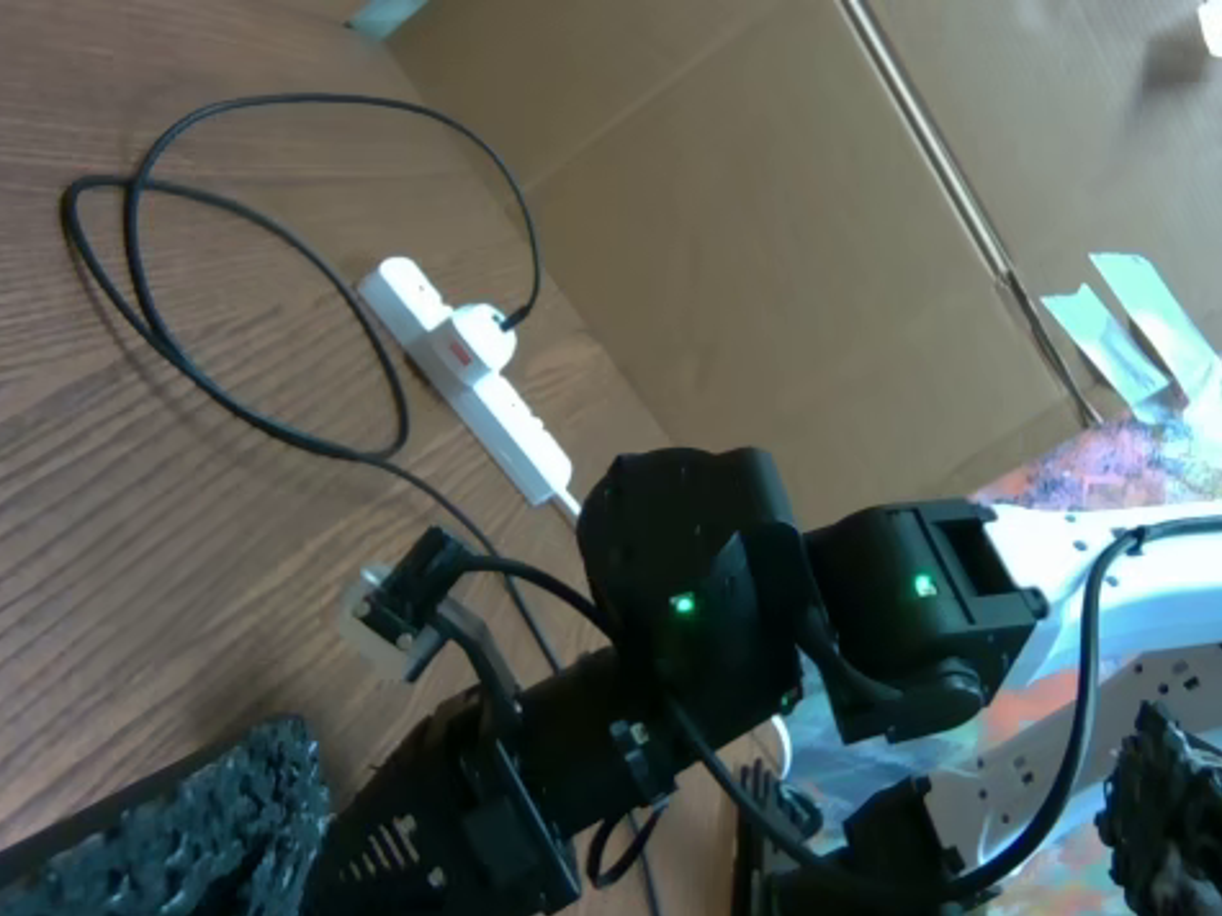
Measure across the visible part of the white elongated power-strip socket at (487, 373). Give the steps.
True span ≈ 20.4 cm
Edge pixels: (392, 258), (570, 474)
Span in pixels = sqrt((570 - 392)^2 + (474 - 258)^2) = 280 px
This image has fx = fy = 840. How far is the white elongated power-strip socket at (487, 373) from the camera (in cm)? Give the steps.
Depth = focal length * true span / span in pixels = 840 * 20.4 / 280 = 61.2 cm
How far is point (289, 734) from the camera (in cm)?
8.9
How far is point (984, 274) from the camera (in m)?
0.95
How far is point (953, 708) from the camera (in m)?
0.30
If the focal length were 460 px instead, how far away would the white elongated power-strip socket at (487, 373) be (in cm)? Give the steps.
Depth = focal length * true span / span in pixels = 460 * 20.4 / 280 = 33.5 cm
